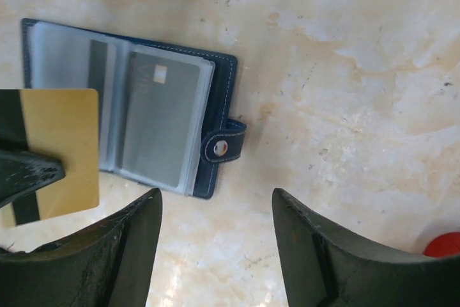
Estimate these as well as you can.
1. Distance between end-effector fingertips and the card holder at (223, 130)? Measure in meters.
about 0.038 m
2. What's the horizontal offset of the gold credit card from the tool tip in this view? Measure in meters.
0.095 m left
3. How far is the gold credit card beyond where the jaws currently end, along the gripper axis? Measure in meters.
about 0.027 m
